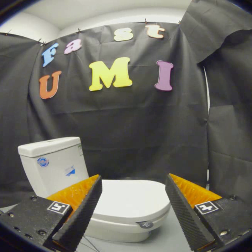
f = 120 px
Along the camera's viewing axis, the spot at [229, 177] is 18.3 inches out.
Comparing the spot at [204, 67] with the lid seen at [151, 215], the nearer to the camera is the lid seen at [151, 215].
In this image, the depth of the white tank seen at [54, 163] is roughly 17.5 inches.
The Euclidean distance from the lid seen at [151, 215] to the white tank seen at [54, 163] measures 17.8 inches.
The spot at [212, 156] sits 26.9 inches from the camera.
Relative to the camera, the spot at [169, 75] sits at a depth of 35.2 inches.
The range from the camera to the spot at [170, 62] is 34.6 inches.
